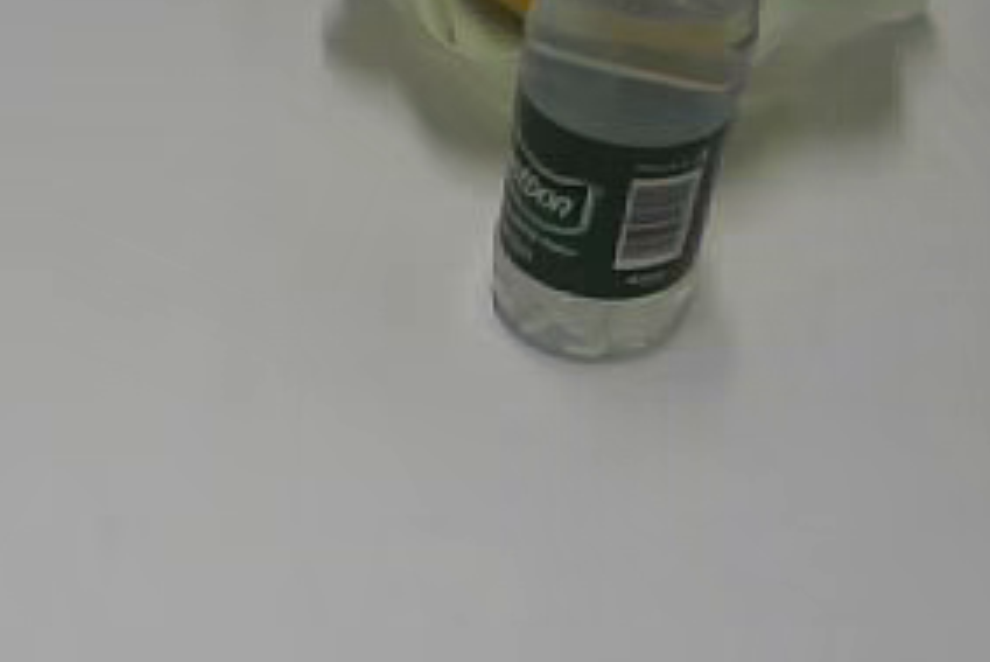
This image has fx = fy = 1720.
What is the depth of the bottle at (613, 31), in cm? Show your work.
Physical size ≈ 5.6 cm
Endpoints: (528, 12), (747, 62)
Size in pixels = √((747 − 528)² + (62 − 12)²) = 225 px
Distance from the camera = focal length × physical size / size in pixels = 1720 × 5.6 / 225 = 42.8 cm
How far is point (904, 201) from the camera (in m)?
0.552
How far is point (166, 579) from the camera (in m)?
0.441
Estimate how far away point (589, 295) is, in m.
0.477
